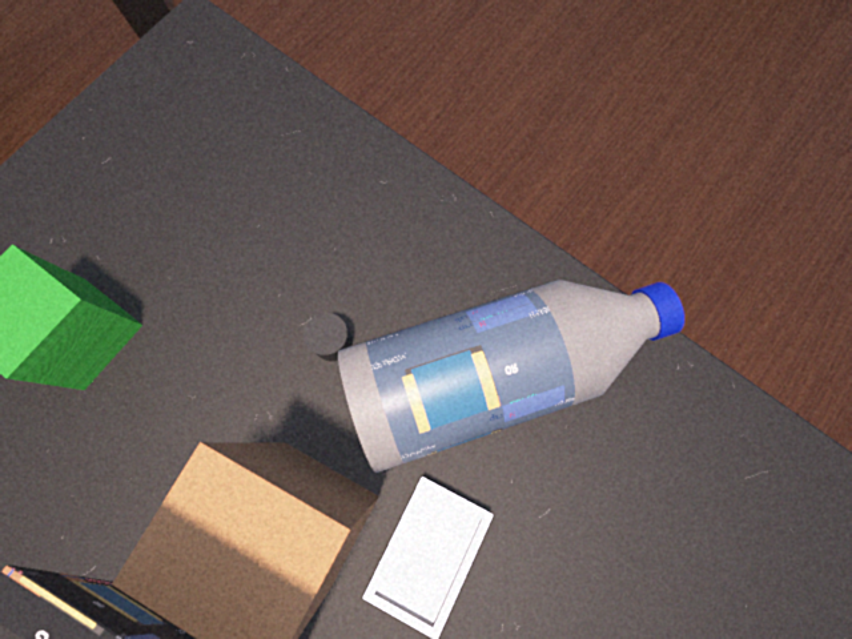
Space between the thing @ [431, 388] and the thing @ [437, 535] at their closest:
16 mm
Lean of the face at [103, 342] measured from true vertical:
0 degrees
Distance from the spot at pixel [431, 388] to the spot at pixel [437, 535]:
98 mm
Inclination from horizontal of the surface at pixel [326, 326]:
0 degrees
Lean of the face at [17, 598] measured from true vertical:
71 degrees
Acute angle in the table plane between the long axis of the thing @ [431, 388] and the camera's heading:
72 degrees
